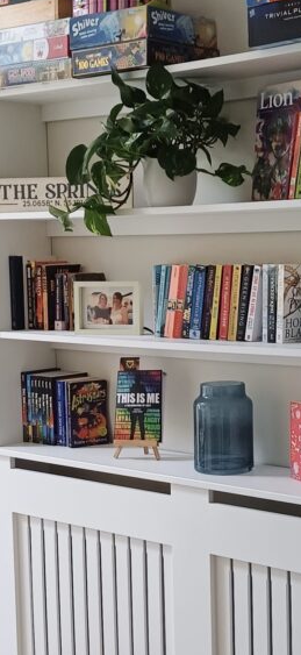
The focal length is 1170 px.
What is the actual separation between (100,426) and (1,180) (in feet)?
2.45

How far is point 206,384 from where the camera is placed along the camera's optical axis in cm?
289

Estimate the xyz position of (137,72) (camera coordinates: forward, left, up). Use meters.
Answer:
(2.94, 0.03, 0.63)

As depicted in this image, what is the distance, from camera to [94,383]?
3.37 metres

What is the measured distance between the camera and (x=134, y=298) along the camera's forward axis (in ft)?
10.4

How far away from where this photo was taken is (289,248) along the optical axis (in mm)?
2939

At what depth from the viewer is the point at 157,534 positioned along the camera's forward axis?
298 centimetres

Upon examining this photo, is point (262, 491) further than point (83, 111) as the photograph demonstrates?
No

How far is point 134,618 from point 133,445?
0.46m

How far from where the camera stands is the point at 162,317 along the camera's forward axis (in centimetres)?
306

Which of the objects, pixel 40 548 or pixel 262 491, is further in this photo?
pixel 40 548

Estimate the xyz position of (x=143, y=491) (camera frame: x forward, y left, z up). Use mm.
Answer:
(3032, 19, -428)

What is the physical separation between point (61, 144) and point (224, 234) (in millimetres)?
720

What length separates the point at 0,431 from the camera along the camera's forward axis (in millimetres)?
3457

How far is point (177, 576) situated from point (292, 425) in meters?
0.50

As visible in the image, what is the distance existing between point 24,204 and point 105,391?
57 centimetres

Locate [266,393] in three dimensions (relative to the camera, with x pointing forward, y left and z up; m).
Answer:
(3.02, -0.30, -0.17)

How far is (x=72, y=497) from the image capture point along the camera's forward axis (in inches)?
127

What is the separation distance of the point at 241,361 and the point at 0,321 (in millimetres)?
789

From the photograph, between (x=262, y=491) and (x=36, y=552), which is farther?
(x=36, y=552)

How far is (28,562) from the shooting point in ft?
11.2
